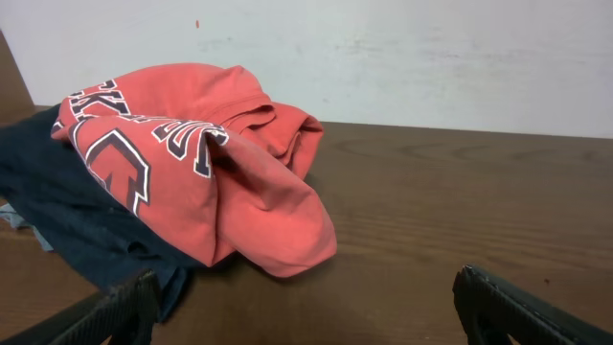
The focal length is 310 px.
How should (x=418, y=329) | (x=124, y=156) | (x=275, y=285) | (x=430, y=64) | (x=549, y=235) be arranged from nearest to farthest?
(x=124, y=156)
(x=418, y=329)
(x=275, y=285)
(x=549, y=235)
(x=430, y=64)

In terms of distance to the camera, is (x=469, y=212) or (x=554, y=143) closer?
(x=469, y=212)

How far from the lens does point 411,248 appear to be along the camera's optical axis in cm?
33.9

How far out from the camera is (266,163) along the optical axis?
0.218 m

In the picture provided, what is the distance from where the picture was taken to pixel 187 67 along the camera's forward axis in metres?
0.309

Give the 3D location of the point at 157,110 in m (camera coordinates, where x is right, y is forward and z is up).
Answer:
(-0.135, 0.277, 0.056)

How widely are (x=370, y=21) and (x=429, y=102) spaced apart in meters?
0.187

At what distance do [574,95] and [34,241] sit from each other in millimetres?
842

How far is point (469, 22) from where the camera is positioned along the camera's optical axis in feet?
1.679

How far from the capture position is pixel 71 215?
267 mm

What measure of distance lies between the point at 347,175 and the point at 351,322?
22.9cm

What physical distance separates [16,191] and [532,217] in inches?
22.21

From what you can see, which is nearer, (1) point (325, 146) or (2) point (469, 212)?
(2) point (469, 212)

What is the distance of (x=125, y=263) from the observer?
251 millimetres

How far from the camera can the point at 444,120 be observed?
0.606 m

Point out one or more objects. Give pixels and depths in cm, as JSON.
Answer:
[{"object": "plain off-white wall", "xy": [402, 48], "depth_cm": 53.9}]

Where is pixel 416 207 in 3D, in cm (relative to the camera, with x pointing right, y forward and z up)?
(13.8, 40.1, -4.4)

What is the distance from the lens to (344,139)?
21.90 inches
